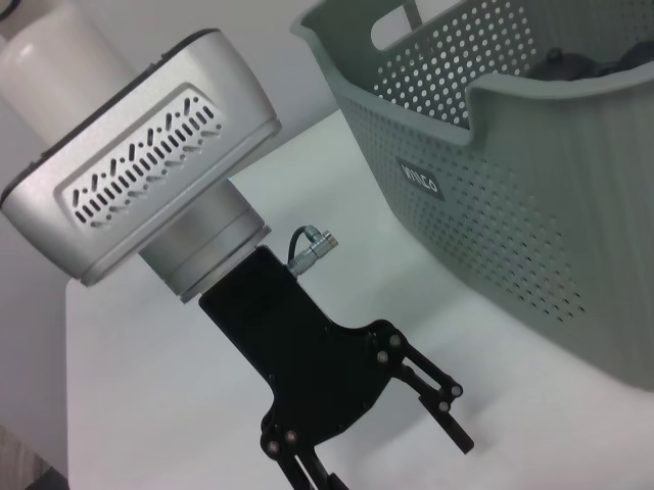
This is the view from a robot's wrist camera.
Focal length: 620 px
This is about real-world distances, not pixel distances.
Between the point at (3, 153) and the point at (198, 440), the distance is 47 cm.
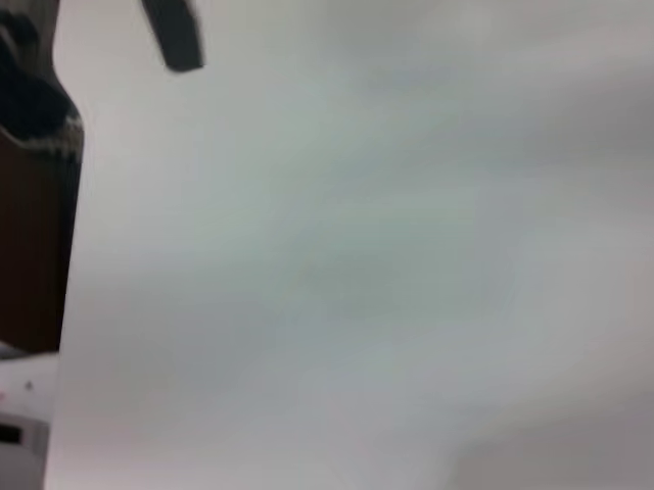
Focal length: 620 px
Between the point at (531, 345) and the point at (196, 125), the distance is 18 cm.
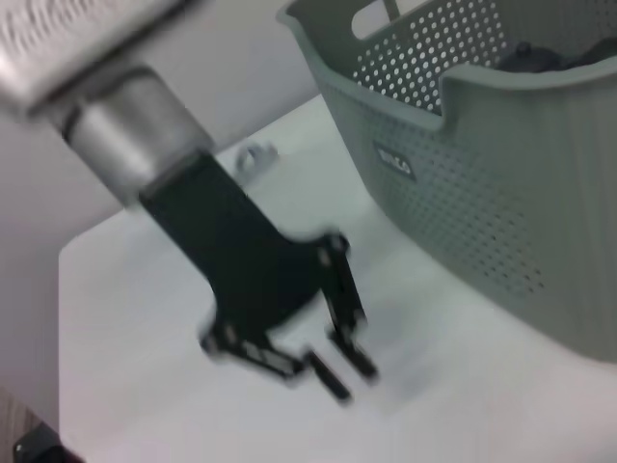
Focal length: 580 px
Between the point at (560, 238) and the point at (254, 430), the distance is 25 cm.
